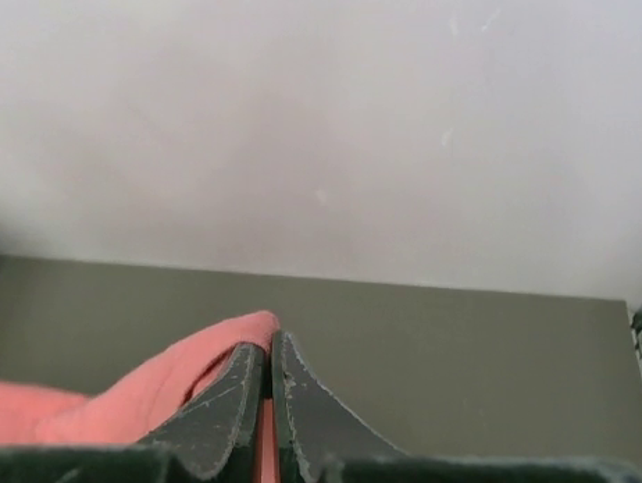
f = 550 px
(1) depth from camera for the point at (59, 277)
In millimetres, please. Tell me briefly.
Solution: It's about 801 mm away.
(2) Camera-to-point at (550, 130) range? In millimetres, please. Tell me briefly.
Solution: The camera is 535 mm from the point at (550, 130).
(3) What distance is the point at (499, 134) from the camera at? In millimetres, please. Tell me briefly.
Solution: Somewhere near 546 mm.
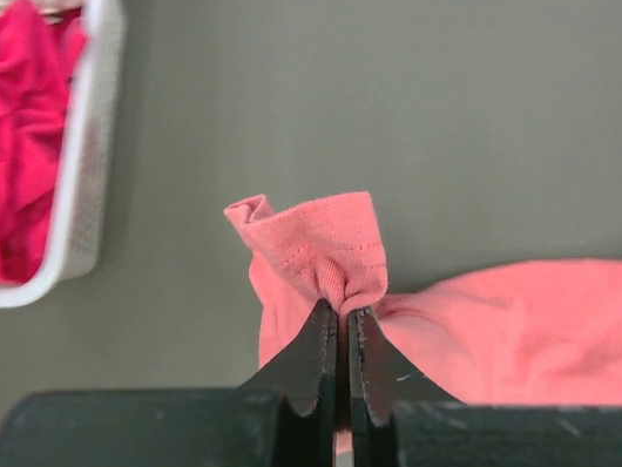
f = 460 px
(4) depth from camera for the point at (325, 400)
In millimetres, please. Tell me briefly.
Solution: It's about 69 mm away.
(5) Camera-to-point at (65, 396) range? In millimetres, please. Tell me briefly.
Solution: The camera is 35 mm from the point at (65, 396).
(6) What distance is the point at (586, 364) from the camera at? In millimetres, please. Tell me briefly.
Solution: Somewhere near 351 mm.
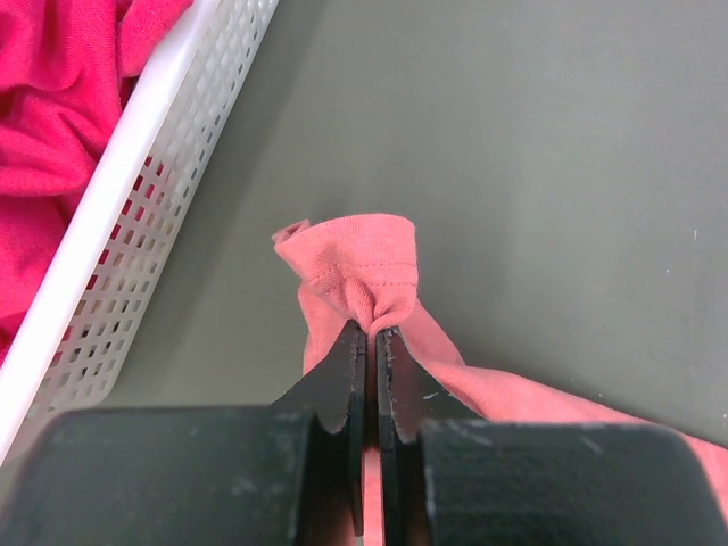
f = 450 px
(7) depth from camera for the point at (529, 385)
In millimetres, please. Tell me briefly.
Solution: It's about 212 mm away.
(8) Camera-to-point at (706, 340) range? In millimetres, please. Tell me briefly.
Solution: The camera is 216 mm from the point at (706, 340).
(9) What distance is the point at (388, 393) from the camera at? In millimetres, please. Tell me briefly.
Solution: Somewhere near 86 mm.
